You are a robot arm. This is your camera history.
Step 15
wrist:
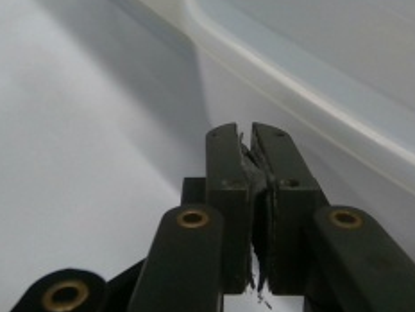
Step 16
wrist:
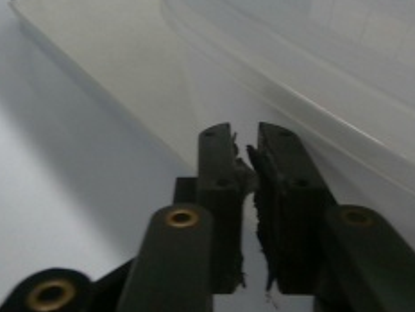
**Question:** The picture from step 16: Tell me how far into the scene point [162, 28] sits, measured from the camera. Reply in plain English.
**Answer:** Close to 20.3 cm.

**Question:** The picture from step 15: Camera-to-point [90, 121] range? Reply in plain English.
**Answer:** It's 20.2 cm away.

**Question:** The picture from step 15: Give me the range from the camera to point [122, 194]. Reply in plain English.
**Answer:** Close to 17.6 cm.

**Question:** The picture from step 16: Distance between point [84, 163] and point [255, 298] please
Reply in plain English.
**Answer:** 9.5 cm

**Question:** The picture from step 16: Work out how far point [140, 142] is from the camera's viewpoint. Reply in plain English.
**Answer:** 18.3 cm, roughly.

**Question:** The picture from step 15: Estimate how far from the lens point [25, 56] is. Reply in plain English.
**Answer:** The depth is 23.5 cm.

